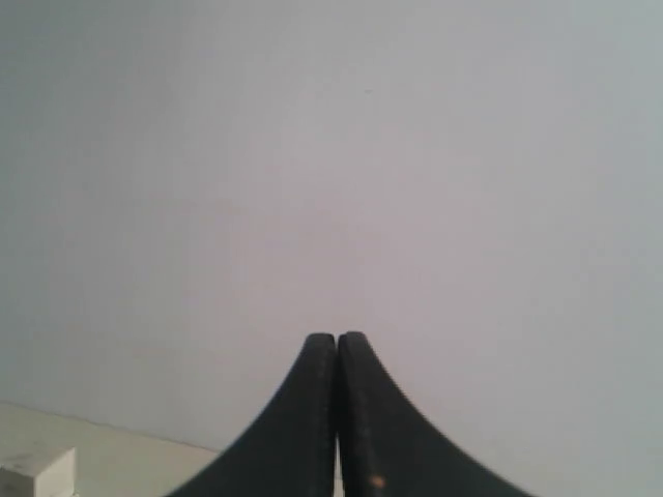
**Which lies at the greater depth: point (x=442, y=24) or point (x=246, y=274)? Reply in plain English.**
Point (x=246, y=274) is deeper.

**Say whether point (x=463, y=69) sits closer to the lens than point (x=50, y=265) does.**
yep

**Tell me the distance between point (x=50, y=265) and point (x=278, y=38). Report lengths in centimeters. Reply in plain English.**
Around 50.1 cm.

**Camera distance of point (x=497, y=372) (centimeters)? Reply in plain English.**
It's 65.1 cm away.

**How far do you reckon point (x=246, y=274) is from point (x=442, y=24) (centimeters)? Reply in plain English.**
Roughly 41.2 cm.

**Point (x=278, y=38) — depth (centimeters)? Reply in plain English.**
I'd say 65.6 cm.

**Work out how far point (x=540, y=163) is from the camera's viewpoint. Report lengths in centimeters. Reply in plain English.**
59.7 cm or so.

